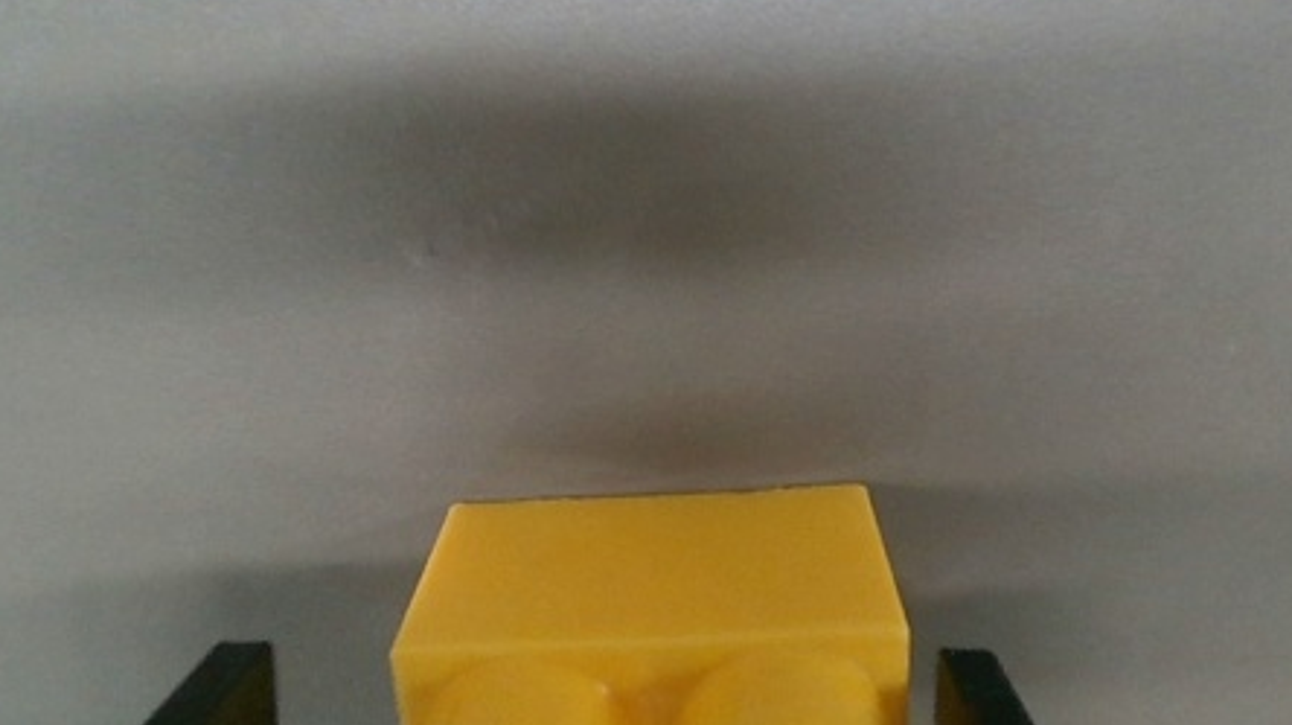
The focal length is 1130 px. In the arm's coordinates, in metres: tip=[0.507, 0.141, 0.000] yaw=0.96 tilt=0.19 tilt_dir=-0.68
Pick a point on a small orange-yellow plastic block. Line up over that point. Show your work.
Small orange-yellow plastic block: pixel (676, 671)
Spot straight below the gripper: (610, 675)
Error right in the picture ~ 0.010 m
Error up in the picture ~ 0.018 m
Picture right, in the arm's axes = (cos(yaw), sin(yaw)) = (cos(0.96), sin(0.96)) = (0.574, 0.819)
Picture up, in the arm's axes = (-sin(yaw), cos(yaw)) = (-0.819, 0.574)
Move = error right * picture right + error up * picture up = 0.010 * (0.574, 0.819) + 0.018 * (-0.819, 0.574) = (-0.009, 0.019) m
Goal = tip + move = (0.507, 0.141) + (-0.009, 0.019) = (0.498, 0.160) m
Distance to move = sqrt((-0.009)**2 + 0.019**2) = 0.021 m
Already lined up (within 0.02 m)? 0.021 >= 0.02, so no
